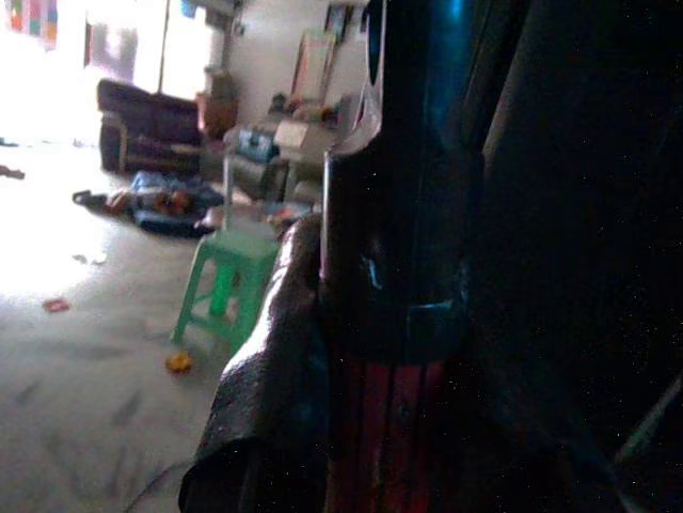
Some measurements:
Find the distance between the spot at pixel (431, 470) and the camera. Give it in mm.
Approx. 70 millimetres.
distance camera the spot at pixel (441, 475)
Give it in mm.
Approx. 68 millimetres.
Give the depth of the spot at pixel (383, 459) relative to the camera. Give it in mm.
Approx. 71 millimetres.
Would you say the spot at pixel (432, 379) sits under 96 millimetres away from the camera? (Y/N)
Y.
